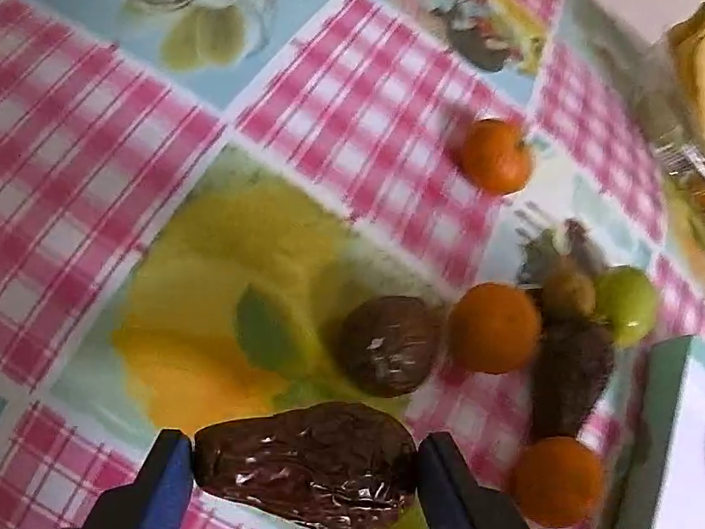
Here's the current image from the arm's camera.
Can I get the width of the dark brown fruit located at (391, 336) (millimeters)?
About 37 mm
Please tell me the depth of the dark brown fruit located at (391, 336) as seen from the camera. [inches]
About 6.6 in
